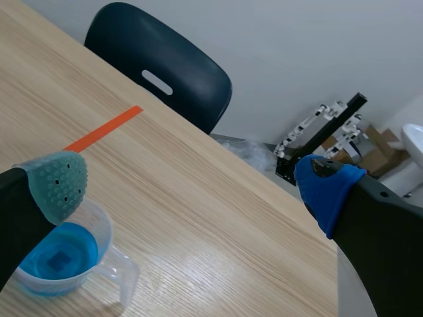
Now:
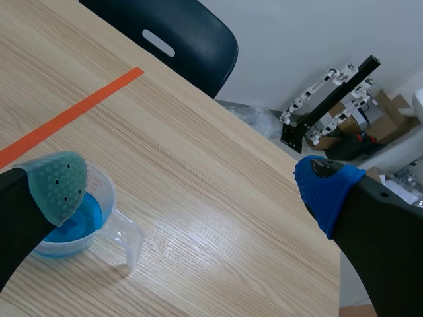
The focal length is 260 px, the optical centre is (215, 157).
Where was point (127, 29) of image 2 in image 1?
[128, 69]
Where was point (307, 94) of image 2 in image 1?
[300, 128]
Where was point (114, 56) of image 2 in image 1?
[115, 95]
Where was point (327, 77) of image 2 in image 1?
[318, 112]
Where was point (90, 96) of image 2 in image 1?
[90, 132]
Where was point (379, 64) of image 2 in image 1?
[365, 101]
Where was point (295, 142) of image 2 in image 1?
[289, 175]
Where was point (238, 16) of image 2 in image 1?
[233, 57]
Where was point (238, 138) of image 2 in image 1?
[233, 173]
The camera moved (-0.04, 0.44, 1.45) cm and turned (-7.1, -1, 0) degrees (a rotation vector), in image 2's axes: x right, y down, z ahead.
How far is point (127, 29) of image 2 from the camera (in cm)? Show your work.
Same point in image 1: (128, 69)
Lens distortion: small
Corrected for the turn = (128, 69) rotated by (7.1, 1, 0) degrees = (129, 32)
Shift in y = 32 - 29 = 3 px, too small to triangulate
Estimated depth ≈ 67.2 cm
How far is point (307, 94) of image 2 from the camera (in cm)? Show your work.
Same point in image 1: (300, 128)
Lens distortion: small
Corrected for the turn = (300, 128) rotated by (7.1, 1, 0) degrees = (307, 94)
Shift in x = 307 - 307 = 0 px, too small to triangulate
Estimated depth ≈ 172.1 cm
